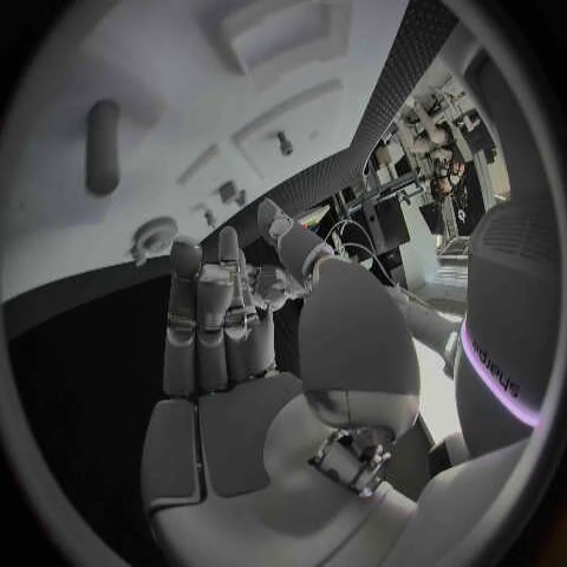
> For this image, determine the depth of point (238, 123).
~0.106 m
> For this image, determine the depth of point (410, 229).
~2.518 m
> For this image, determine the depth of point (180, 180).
~0.127 m
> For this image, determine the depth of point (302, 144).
~0.176 m
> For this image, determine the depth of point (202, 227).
~0.265 m
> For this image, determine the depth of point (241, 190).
~0.209 m
